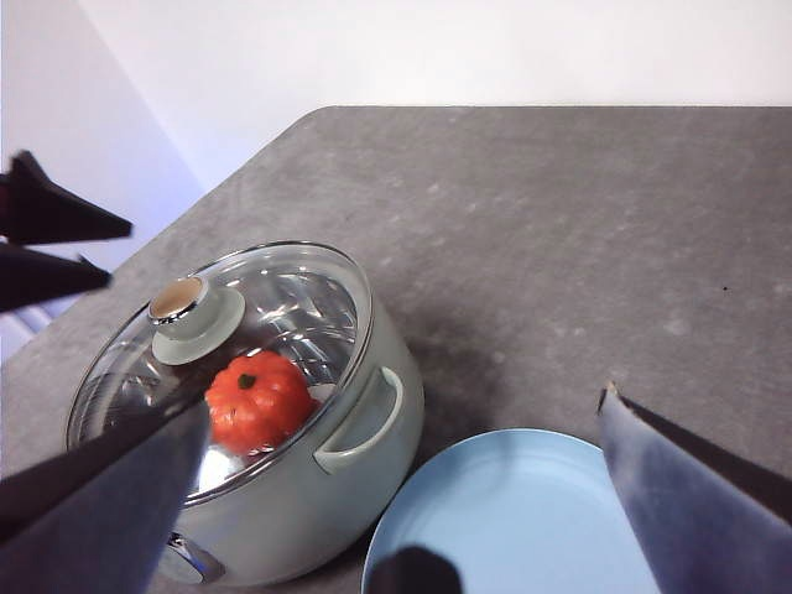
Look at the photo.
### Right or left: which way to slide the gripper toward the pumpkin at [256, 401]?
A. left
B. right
A.

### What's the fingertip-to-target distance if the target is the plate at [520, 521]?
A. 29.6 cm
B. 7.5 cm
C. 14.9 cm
A.

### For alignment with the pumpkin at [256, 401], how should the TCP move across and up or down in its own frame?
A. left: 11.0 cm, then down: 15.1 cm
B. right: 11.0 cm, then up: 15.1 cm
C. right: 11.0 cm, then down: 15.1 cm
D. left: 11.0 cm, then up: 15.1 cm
A.

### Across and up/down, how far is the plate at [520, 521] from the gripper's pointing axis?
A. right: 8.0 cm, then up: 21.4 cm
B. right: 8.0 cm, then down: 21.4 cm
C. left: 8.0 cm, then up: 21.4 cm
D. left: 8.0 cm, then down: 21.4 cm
B.

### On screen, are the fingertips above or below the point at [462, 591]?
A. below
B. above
B.

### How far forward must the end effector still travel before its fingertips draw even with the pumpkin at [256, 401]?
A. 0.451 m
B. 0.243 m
B.

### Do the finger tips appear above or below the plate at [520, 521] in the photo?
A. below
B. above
B.

